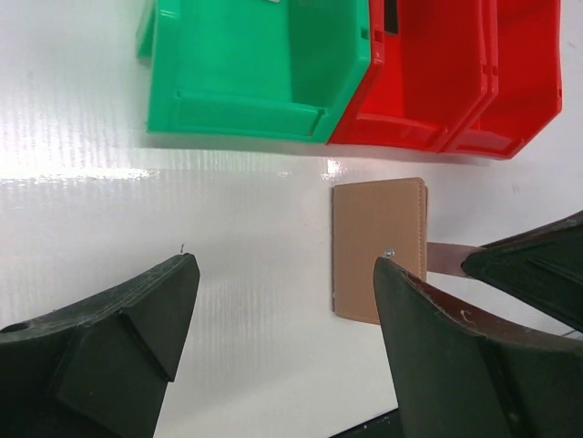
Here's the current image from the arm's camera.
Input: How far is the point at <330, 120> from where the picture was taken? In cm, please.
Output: 23.5 cm
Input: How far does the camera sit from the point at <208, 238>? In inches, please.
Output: 9.5 in
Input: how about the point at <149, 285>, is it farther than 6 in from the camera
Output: no
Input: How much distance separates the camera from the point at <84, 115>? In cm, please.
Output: 20.3 cm
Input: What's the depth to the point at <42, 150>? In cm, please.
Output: 19.3 cm
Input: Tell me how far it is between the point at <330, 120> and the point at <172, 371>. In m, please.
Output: 0.176 m
